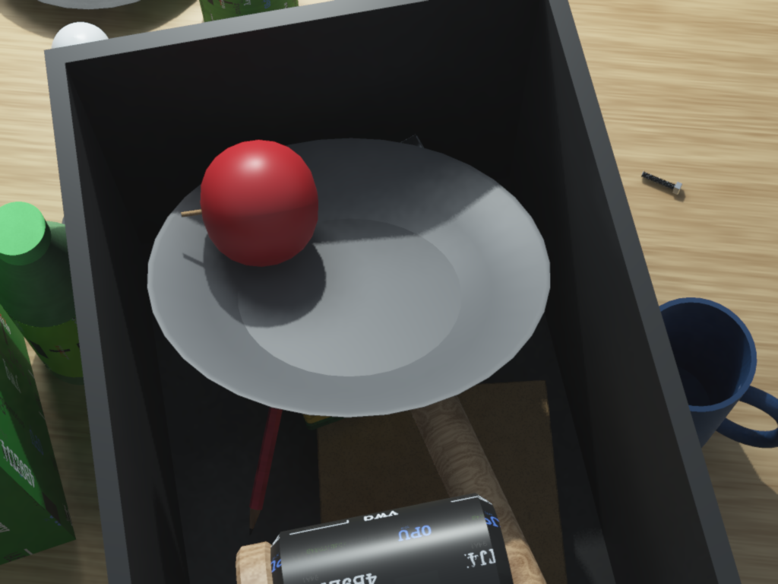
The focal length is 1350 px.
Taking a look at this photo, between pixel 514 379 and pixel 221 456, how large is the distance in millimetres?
184

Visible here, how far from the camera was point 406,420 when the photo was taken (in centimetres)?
75.7

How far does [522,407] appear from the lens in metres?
0.760

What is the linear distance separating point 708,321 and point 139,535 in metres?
0.338

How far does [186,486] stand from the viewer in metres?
0.805

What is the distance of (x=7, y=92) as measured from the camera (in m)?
0.911

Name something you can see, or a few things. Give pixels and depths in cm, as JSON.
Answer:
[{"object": "plate", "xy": [362, 289], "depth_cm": 68.8}]

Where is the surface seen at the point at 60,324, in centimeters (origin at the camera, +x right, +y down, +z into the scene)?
(-18.0, 1.8, 74.0)

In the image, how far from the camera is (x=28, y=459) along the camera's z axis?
723 millimetres

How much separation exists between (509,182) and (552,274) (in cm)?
10.5

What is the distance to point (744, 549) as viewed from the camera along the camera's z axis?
79.3cm

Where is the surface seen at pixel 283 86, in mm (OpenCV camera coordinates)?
(-57, -110, 724)

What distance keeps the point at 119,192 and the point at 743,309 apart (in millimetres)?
391

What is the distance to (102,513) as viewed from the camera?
1.900ft

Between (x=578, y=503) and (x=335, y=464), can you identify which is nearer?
(x=335, y=464)

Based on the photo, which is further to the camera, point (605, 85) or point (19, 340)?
point (605, 85)

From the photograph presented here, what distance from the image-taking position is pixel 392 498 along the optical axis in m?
0.740

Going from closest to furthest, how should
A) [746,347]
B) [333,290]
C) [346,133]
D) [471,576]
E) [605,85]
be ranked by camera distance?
[471,576], [333,290], [746,347], [346,133], [605,85]
